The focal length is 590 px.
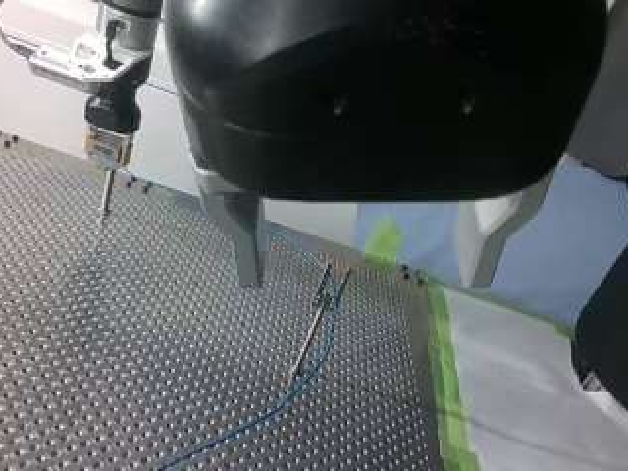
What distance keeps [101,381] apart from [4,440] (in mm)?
117

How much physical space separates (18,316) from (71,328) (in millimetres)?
59

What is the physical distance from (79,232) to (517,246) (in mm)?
936

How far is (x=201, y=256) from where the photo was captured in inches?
36.69

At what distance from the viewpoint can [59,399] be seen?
23.83 inches

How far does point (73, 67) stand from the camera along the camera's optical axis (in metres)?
0.748

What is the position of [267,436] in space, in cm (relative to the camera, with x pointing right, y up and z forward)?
(-5.1, -22.3, 65.5)

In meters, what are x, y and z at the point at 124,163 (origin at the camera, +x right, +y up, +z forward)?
(-0.277, 0.104, 0.878)

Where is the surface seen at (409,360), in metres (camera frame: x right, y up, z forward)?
(0.141, -0.185, 0.876)

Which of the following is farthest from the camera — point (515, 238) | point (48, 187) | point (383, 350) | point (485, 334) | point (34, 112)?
point (34, 112)

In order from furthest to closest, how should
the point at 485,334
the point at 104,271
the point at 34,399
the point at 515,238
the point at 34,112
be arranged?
the point at 34,112, the point at 515,238, the point at 485,334, the point at 104,271, the point at 34,399

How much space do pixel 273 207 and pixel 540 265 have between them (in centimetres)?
67.8

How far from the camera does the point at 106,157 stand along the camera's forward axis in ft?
2.817

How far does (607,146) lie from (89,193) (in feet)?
3.999

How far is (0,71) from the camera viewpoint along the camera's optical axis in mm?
1468

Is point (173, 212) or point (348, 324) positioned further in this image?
point (173, 212)

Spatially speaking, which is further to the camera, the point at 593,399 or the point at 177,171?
the point at 177,171

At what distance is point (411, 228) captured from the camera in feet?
4.489

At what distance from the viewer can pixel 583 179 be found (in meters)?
1.495

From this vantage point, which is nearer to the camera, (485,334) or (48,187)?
(48,187)

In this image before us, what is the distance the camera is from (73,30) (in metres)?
1.596

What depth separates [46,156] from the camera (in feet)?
3.415

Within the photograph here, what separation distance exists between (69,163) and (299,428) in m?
0.649
